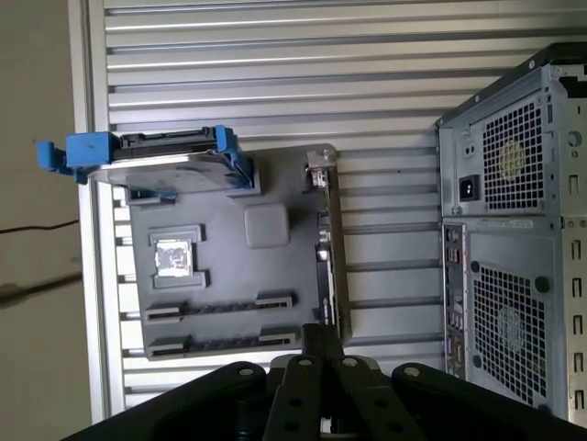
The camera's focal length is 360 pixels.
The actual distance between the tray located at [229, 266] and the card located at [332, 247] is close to 12.3 centimetres.
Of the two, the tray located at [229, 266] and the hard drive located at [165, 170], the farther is the tray.
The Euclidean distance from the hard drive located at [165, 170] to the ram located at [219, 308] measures 17.0 centimetres.
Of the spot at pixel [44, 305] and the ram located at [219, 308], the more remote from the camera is the spot at pixel [44, 305].
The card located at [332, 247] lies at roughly 29.8 centimetres from the camera.
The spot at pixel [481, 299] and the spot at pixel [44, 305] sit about 134.0 centimetres from each other.
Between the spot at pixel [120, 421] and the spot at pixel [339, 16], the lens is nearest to the spot at pixel [120, 421].
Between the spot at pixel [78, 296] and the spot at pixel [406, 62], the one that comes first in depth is the spot at pixel [406, 62].
